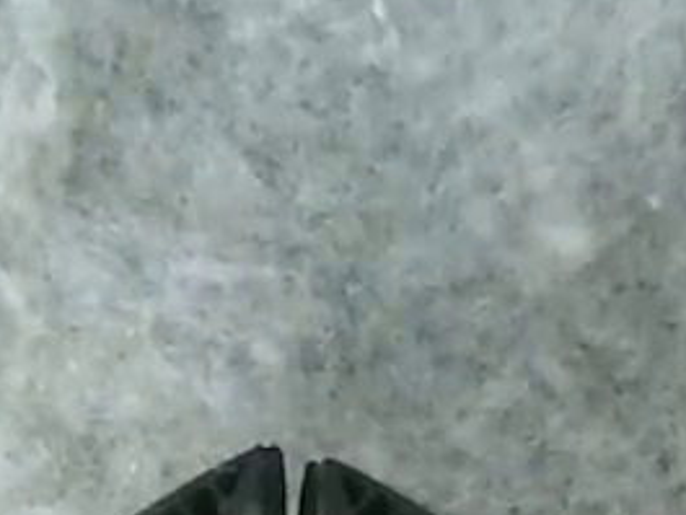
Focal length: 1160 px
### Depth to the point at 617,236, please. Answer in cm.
That's 13 cm.

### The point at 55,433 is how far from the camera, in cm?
Around 13 cm.

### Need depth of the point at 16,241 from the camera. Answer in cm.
Looks like 13 cm.

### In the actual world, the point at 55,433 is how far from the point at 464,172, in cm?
Looks like 5 cm.

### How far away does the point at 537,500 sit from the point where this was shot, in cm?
Around 13 cm.

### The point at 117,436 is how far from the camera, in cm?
That's 13 cm.

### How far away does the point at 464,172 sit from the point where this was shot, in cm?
About 13 cm.

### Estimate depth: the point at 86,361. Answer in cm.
Approximately 13 cm.

